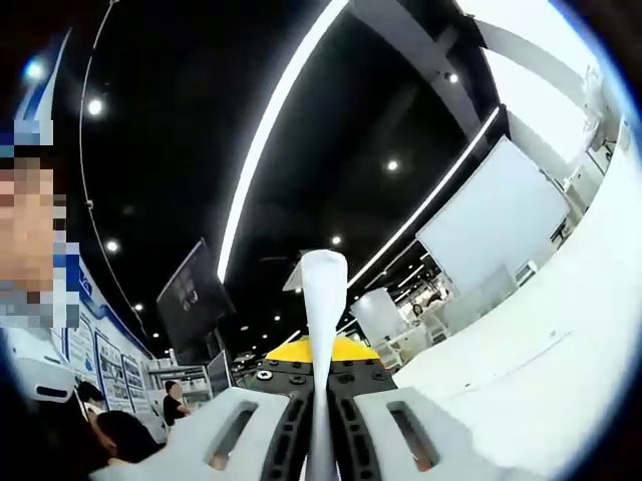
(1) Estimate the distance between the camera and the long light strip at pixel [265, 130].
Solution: ~4.9 ft
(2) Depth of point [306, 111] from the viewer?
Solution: ~6.4 ft
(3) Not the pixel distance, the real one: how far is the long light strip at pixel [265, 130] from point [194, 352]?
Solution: ~6.0 ft
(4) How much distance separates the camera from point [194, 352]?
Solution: ~4.1 ft
